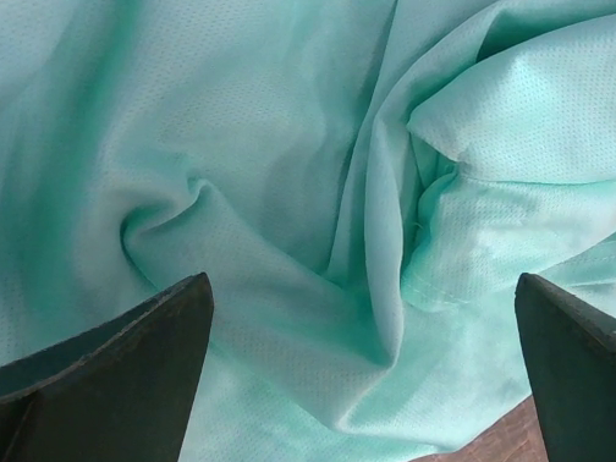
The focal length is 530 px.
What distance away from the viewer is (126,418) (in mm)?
101

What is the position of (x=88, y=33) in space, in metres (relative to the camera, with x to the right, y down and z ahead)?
(-0.060, -0.055, 0.153)

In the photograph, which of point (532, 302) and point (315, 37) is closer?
point (532, 302)

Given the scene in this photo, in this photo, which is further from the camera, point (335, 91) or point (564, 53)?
point (335, 91)

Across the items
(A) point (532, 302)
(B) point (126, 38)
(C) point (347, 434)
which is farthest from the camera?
(C) point (347, 434)

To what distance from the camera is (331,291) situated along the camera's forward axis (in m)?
0.181

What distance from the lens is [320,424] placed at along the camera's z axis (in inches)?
7.01

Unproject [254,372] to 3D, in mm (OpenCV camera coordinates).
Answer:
(-16, 44, 168)

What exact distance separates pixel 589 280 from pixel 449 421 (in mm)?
90

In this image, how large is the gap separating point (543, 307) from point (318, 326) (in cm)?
7.6

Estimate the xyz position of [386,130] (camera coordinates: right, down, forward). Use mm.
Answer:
(26, -33, 171)

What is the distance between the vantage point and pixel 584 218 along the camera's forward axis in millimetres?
181

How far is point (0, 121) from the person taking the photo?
14.2 cm

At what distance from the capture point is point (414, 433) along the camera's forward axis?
18.6cm

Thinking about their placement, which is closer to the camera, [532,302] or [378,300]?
[532,302]

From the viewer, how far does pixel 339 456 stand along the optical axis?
183mm

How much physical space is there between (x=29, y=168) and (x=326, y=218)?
0.090 meters

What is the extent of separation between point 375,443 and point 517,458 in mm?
97

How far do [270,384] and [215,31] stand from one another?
11.1 centimetres

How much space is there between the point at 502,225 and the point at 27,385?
141mm

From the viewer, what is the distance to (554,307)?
0.373 ft

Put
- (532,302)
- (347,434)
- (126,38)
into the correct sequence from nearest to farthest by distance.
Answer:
(532,302), (126,38), (347,434)

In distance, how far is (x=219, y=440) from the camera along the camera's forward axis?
16.7 centimetres
